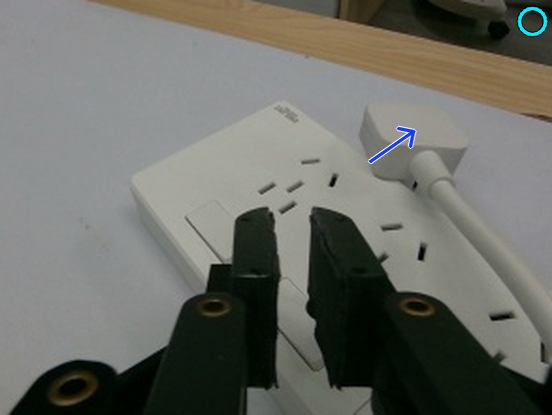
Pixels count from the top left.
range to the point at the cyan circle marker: 1534 mm
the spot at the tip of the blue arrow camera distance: 161 mm
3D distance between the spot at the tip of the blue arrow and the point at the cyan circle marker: 1746 mm
